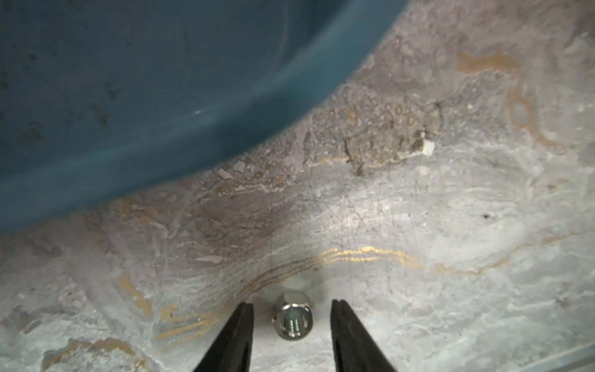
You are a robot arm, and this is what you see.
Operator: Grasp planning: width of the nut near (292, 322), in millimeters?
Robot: Close to 19mm.
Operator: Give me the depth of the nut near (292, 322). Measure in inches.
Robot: 4.1in from the camera.
